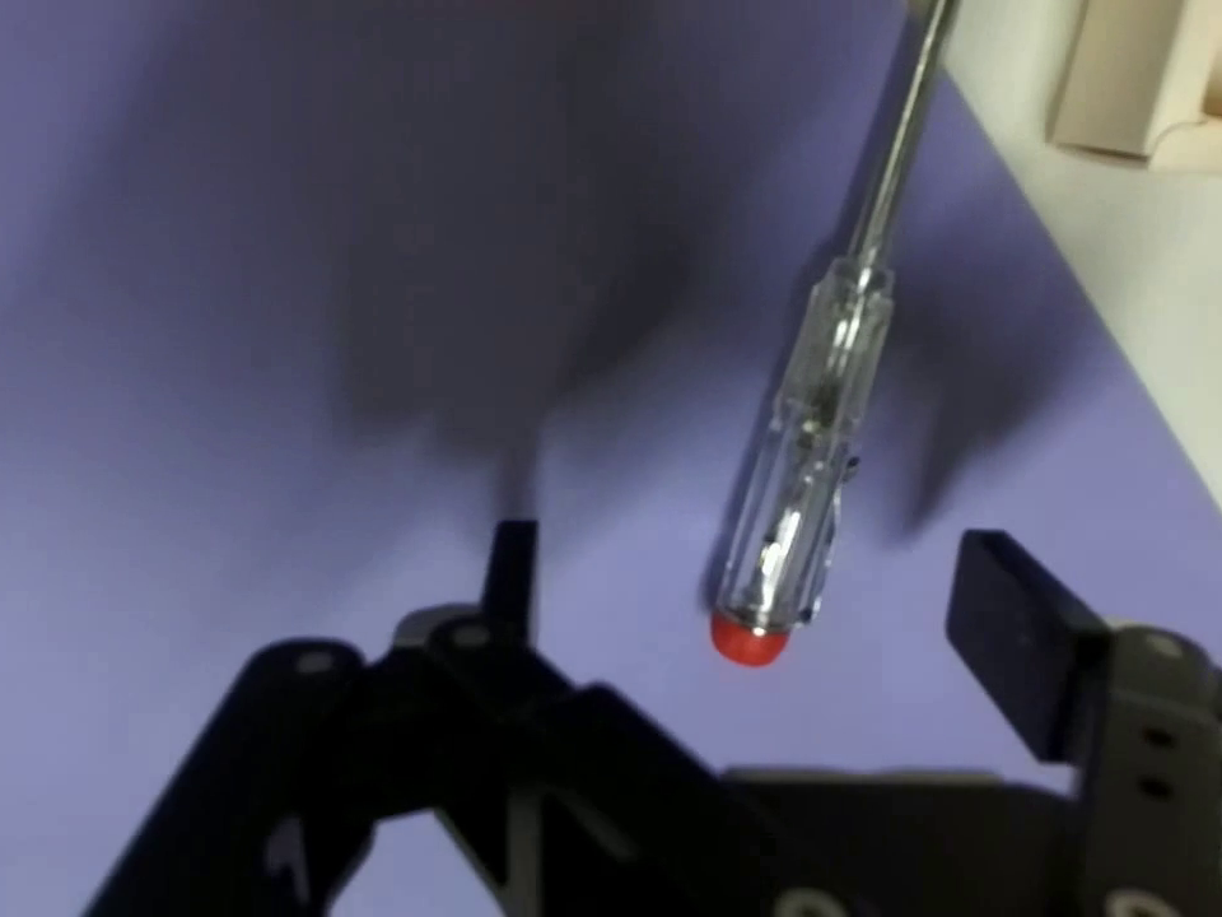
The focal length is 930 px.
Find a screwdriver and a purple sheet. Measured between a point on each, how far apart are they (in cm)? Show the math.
Screwdriver: at (806, 460), depth ≈ 16.9 cm
Purple sheet: at (267, 288), depth ≈ 15.6 cm
Offset in the image plane ≈ 9.7 cm
Depth offset = 16.9 − 15.6 = 1.3 cm
Straight-line distance = √(offset in the image plane² + depth offset²) = √(9.7² + 1.3²) = 9.8 cm
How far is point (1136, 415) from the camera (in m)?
0.18
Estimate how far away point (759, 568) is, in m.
0.17
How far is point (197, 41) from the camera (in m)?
0.14
